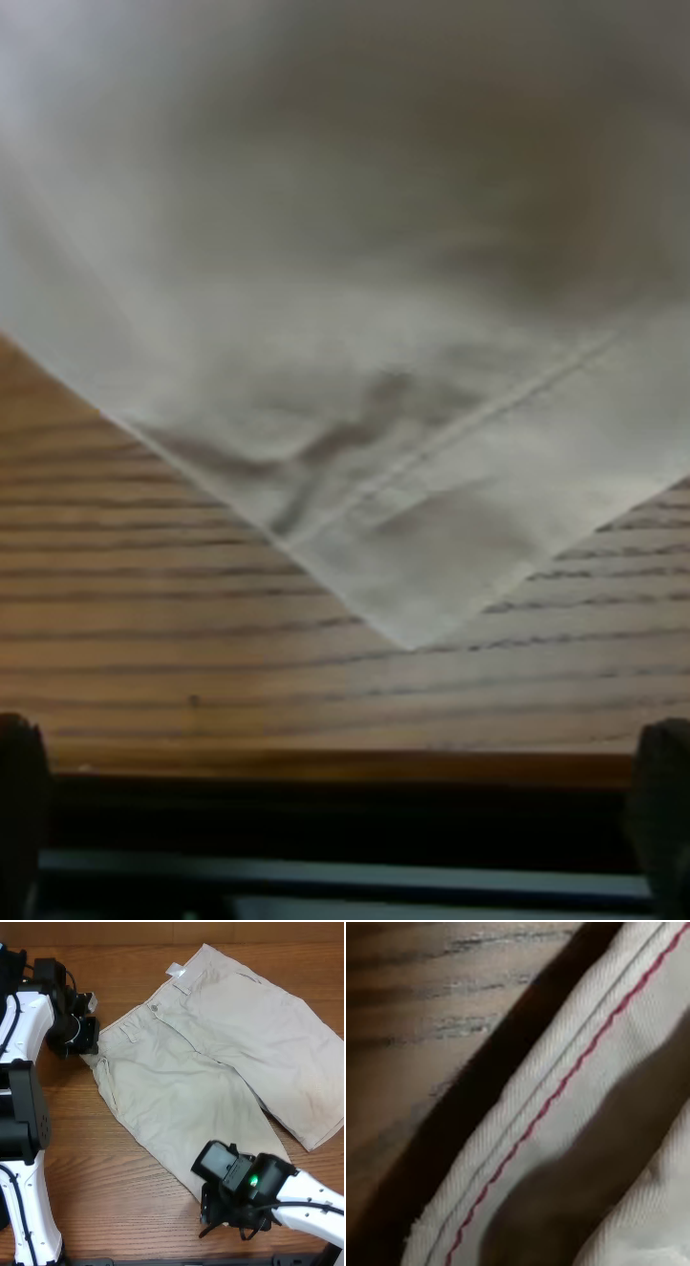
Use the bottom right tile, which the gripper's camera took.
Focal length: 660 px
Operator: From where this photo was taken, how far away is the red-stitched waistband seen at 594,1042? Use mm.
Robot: 101 millimetres
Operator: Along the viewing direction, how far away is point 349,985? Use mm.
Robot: 93 millimetres
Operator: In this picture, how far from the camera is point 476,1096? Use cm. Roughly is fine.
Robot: 10 centimetres
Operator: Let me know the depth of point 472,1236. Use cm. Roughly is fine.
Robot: 10 centimetres
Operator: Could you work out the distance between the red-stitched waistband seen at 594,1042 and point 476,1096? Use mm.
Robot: 20 millimetres
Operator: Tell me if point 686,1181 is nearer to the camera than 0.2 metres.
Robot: Yep
